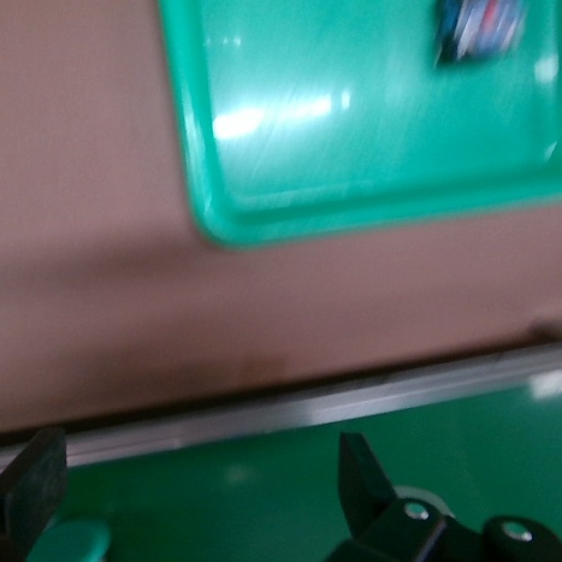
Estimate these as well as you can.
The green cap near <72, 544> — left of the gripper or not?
Yes
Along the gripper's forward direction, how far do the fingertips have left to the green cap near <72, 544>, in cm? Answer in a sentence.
The approach-axis offset between the TCP and the green cap near <72, 544> is 6.4 cm.
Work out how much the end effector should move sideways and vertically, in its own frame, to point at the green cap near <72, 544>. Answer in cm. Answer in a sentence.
To center the green cap near <72, 544> on the tool axis, the gripper moves 7.3 cm left and 8.6 cm down.
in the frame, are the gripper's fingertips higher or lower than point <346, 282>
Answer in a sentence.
The gripper's fingertips are lower in the frame.
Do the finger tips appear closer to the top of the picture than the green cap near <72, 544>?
Yes.
